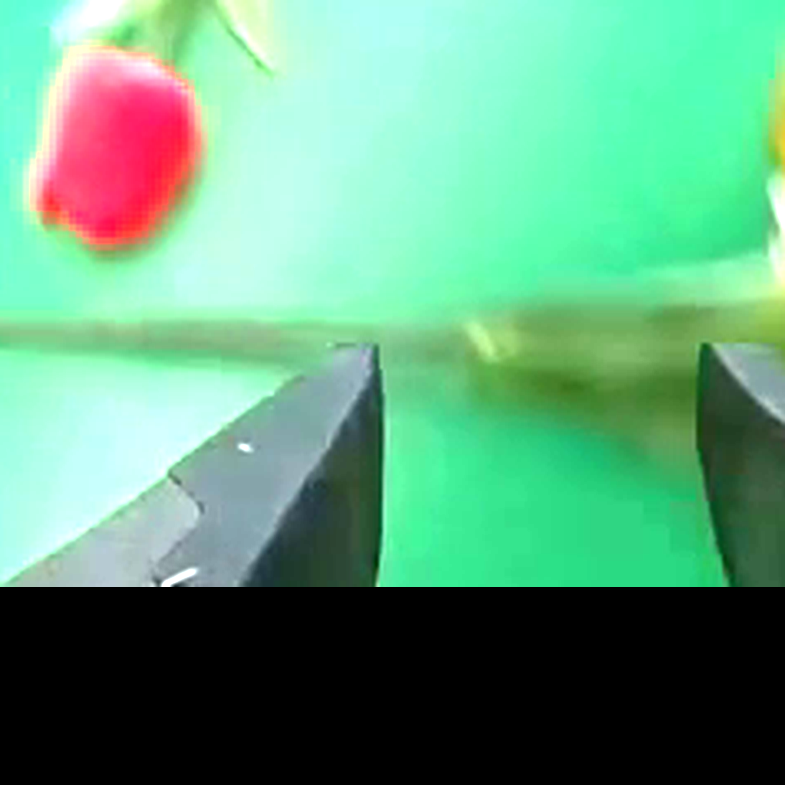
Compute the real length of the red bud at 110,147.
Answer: Around 4.8cm, longest side.
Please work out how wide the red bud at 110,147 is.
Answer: About 3.4cm across.
